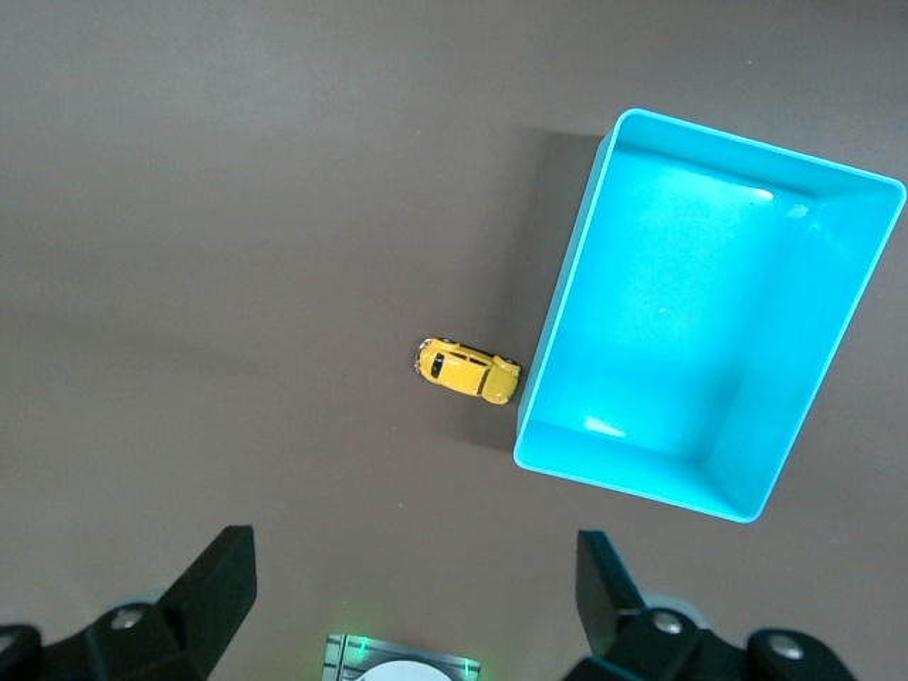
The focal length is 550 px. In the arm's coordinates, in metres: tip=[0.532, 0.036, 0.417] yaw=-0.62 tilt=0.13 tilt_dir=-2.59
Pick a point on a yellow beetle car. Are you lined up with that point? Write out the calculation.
Yellow beetle car: at (451, 365)
Where the gripper would land: (463, 306)
Offset right in the image ≈ -0.010 m
Offset up in the image ≈ -0.054 m
Image right, in the arm's axes = (cos(yaw), sin(yaw)) = (cos(-0.62), sin(-0.62)) = (0.814, -0.581)
Image up, in the arm's axes = (-sin(yaw), cos(yaw)) = (0.581, 0.814)
Move = offset right * image right + offset up * image up = -0.010 * (0.814, -0.581) + (-0.054) * (0.581, 0.814) = (-0.040, -0.038) m
New position = tip + move = (0.532, 0.036) + (-0.040, -0.038) = (0.492, -0.002) m
Distance to move = sqrt((-0.040)^2 + (-0.038)^2) = 0.055 m
Lined up (within 0.02 m)? 0.055 >= 0.02, so no
